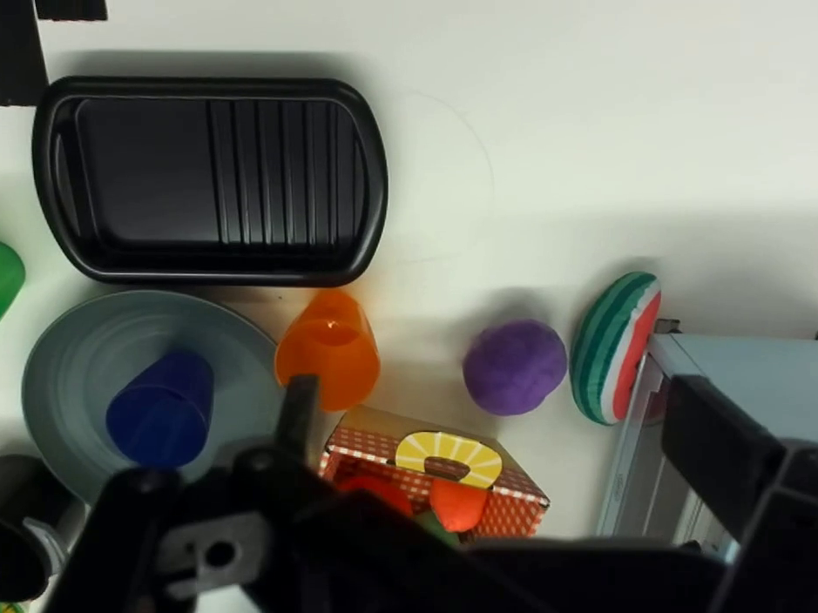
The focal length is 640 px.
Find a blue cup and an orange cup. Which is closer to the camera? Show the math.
Blue cup: at (163, 410), depth ≈ 47.6 cm
Orange cup: at (331, 353), depth ≈ 52.6 cm
Comparison: 47.6 < 52.6
Closer to the camera: blue cup
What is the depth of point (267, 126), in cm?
47.2
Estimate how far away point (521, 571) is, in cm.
9.0
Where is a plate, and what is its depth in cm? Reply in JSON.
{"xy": [77, 366], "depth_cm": 55.7}
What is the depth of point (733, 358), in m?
0.47
